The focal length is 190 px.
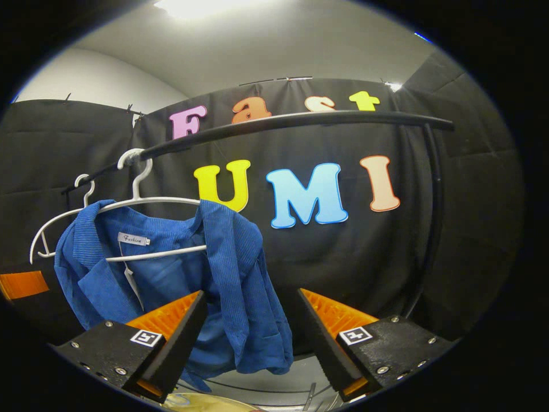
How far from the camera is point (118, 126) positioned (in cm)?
85.3

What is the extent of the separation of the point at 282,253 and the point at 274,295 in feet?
1.67

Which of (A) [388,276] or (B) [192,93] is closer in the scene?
(A) [388,276]

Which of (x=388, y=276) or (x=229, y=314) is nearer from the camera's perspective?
(x=229, y=314)

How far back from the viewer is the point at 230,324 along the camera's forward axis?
255mm

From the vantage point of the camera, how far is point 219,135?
19.2 cm

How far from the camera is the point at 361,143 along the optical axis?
0.80 meters

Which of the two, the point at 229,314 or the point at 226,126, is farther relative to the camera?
the point at 229,314

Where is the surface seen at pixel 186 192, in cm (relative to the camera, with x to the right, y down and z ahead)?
(-49.4, -8.9, 94.2)

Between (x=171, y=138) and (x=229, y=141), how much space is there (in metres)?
0.41

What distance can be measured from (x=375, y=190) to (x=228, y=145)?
2.606 ft

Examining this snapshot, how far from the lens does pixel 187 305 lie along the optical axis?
0.361 feet

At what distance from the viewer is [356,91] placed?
0.81 meters

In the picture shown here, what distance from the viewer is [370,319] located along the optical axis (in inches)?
3.18

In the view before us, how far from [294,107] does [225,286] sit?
3.245 feet

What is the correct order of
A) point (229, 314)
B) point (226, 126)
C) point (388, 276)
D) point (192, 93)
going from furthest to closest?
point (192, 93)
point (388, 276)
point (229, 314)
point (226, 126)

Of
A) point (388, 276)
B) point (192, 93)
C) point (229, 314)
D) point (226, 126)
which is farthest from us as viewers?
point (192, 93)

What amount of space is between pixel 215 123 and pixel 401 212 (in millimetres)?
1152

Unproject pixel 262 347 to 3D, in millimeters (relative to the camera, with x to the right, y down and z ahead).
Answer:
(-12, 360, 294)

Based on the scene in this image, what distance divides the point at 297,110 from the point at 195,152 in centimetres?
63.4

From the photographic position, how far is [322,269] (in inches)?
32.61

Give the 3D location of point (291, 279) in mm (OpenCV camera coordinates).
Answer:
(93, 414, 847)

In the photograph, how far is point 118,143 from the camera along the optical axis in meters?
0.87
